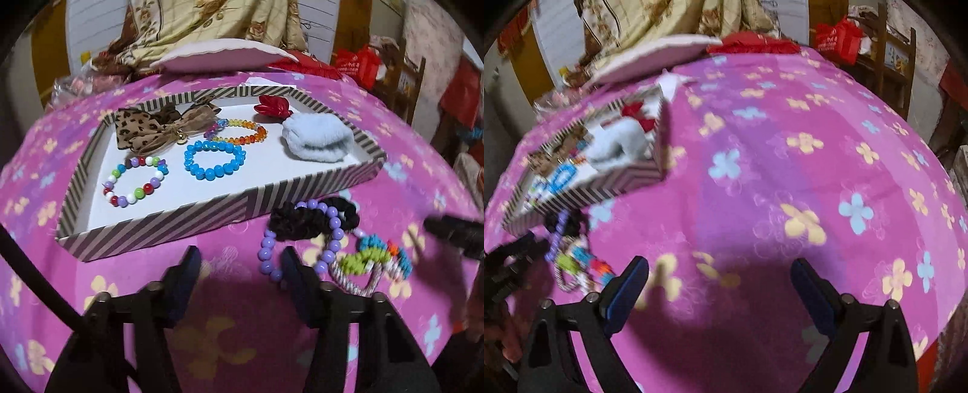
In camera coordinates, the magenta flowered cloth at x=378, y=127 has a depth of 31.8 cm.
In camera coordinates, the red clip at x=273, y=107 has a depth of 24.5 cm.
Weighing the pale blue fluffy scrunchie at x=318, y=142 against the black scrunchie at x=302, y=221 for camera distance, the nearer is the black scrunchie.
Measured from the camera, the leopard bow at x=145, y=127 is 17.7 cm away.
Seen from the camera, of pixel x=94, y=135 and pixel x=174, y=64 the further one is pixel x=174, y=64.
The image puts pixel x=337, y=63 at a depth of 91.5 cm.
Measured in 3D, the distance from pixel x=335, y=122 to the red clip at x=273, y=107 is 10.2 cm.
The estimated depth of pixel x=351, y=194 from the camera is 17.0 cm.
